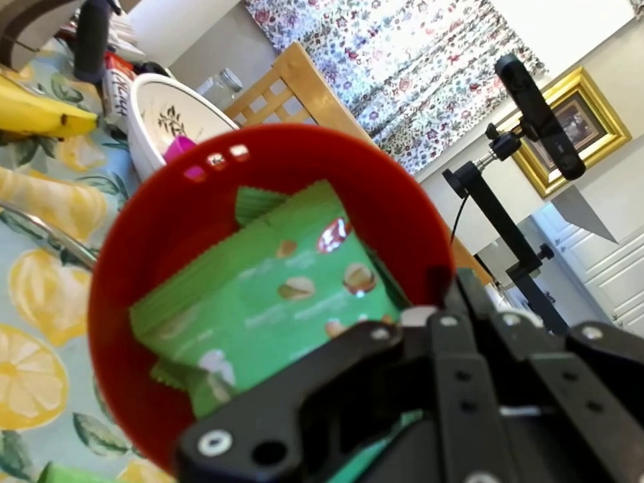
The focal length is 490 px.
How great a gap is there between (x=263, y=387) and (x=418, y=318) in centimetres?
5.8

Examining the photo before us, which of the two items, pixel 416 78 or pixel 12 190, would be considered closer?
pixel 12 190

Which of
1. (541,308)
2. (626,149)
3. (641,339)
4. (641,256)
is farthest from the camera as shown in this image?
(641,256)

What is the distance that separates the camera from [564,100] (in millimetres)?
1805

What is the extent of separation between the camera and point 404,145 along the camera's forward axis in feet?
6.138

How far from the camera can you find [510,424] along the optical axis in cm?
8.9

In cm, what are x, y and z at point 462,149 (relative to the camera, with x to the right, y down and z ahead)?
(53.9, -35.4, 184.6)

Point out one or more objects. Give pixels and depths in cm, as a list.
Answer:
- red bowl [397, 192]: 17.3 cm
- metal utensil [21, 211]: 40.0 cm
- patterned white bowl [157, 124]: 66.5 cm

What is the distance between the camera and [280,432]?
0.294ft

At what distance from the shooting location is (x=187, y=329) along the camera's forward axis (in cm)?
15.7

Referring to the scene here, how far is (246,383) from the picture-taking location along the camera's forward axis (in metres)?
0.144

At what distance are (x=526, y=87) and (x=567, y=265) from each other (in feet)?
11.504

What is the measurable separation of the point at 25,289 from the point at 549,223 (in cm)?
365.6

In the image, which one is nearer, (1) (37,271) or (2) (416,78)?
(1) (37,271)

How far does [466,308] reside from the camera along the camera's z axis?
135 mm

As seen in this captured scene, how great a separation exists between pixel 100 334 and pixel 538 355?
4.83 inches

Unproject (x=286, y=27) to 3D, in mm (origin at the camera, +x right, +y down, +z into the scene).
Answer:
(-133, -827, 1919)

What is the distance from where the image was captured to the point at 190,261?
0.184 metres
